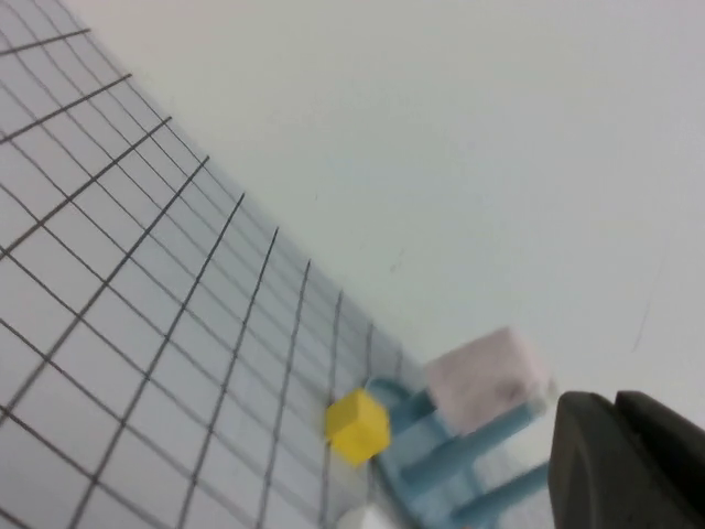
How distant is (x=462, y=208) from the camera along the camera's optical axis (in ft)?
2.228

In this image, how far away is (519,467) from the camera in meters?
0.851

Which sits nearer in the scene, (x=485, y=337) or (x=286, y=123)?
(x=485, y=337)

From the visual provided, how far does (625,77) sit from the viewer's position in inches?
24.37

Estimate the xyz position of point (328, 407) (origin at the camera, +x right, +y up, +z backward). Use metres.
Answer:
(-0.020, -0.104, -0.513)

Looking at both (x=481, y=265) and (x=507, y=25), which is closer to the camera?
(x=507, y=25)

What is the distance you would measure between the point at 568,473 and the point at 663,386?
0.781 m

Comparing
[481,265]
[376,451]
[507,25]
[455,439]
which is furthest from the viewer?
[481,265]

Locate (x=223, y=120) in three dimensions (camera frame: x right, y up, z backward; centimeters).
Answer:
(-12.3, 14.1, -62.5)

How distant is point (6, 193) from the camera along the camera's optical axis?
362 millimetres

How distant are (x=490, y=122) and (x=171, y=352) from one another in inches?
15.13

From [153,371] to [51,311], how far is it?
6.6 centimetres

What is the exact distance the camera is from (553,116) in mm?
635

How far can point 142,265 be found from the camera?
0.431m

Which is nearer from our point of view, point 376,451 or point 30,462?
point 30,462

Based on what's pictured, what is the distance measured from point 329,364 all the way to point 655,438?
48.8 cm

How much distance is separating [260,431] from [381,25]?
366 mm

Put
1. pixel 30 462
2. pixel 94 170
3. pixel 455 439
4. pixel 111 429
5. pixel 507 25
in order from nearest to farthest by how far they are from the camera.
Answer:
pixel 30 462, pixel 111 429, pixel 94 170, pixel 455 439, pixel 507 25

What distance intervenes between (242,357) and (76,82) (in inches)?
9.40

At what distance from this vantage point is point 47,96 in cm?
45.4

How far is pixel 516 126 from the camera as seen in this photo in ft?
2.096

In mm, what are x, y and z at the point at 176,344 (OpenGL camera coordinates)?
(-109, -44, -410)

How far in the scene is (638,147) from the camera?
0.652 meters
